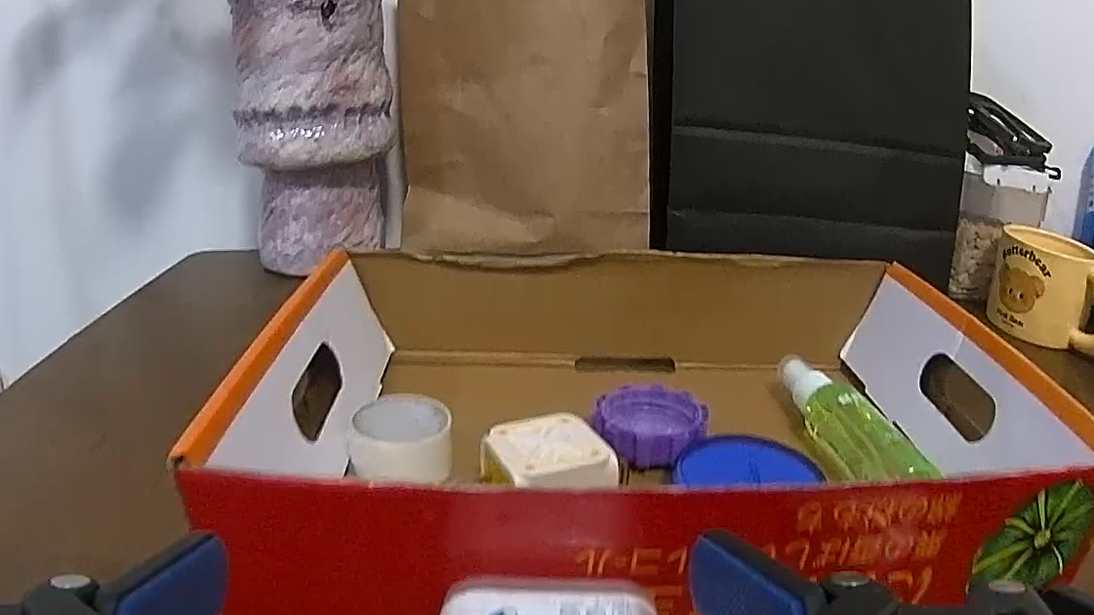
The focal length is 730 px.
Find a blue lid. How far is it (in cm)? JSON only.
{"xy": [749, 464], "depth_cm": 29.8}
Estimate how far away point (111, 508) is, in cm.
30.2
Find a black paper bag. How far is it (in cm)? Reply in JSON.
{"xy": [808, 68], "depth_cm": 47.7}
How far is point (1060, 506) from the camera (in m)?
0.185
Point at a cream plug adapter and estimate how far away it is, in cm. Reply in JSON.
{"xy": [549, 451], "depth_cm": 27.9}
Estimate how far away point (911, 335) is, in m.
0.345
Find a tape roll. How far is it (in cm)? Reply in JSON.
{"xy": [400, 434], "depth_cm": 32.9}
